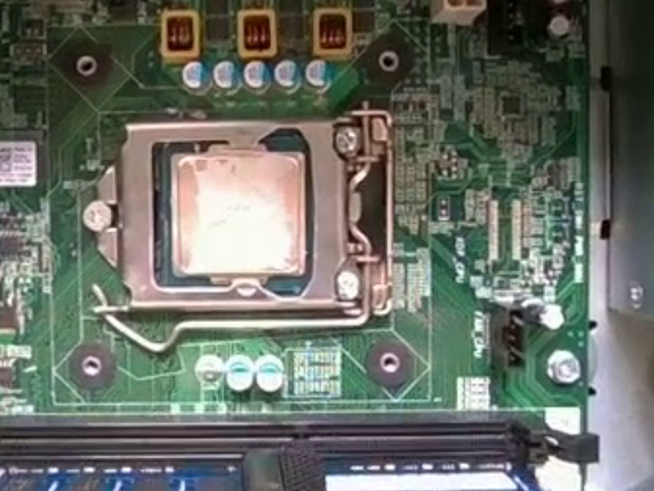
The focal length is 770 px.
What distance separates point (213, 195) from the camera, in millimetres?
186 mm

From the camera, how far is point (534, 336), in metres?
0.203 m

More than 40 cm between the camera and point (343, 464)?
no

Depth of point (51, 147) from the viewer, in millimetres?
185 mm

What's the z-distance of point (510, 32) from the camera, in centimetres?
19.2 cm

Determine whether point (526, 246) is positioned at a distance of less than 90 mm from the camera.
no

